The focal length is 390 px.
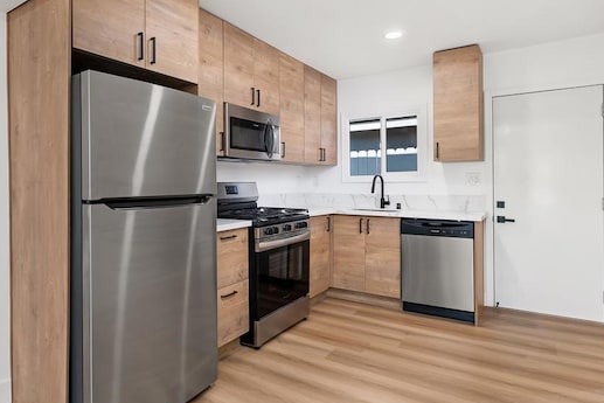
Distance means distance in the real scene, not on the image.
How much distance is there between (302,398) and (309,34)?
2.64m

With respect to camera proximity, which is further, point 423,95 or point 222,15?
point 423,95

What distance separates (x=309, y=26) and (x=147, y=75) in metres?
1.42

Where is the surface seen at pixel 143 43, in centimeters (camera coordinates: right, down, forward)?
(-82, -82, 194)

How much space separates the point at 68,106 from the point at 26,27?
0.61m

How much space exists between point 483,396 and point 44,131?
2.65 m

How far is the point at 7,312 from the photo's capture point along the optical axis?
1971mm

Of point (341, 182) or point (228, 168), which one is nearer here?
point (228, 168)

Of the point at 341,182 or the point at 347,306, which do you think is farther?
the point at 341,182

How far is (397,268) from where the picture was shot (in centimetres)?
369

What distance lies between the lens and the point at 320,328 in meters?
3.23

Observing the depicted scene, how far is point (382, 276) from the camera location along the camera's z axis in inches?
148

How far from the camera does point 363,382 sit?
2391 millimetres

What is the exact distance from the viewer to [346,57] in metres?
3.78

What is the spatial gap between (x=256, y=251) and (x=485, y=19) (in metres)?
2.41

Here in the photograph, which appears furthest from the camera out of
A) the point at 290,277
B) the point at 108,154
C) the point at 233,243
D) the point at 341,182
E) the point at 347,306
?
the point at 341,182

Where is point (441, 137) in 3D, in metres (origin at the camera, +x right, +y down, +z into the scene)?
(1.28, -0.60, 3.69)

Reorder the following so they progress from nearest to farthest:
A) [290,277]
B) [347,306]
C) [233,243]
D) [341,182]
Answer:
[233,243] < [290,277] < [347,306] < [341,182]

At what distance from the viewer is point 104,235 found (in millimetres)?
1623

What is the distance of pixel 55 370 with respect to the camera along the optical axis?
1.70 m

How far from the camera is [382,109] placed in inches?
171

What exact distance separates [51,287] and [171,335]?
1.97ft

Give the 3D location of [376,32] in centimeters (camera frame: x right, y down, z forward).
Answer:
(60, -137, 314)
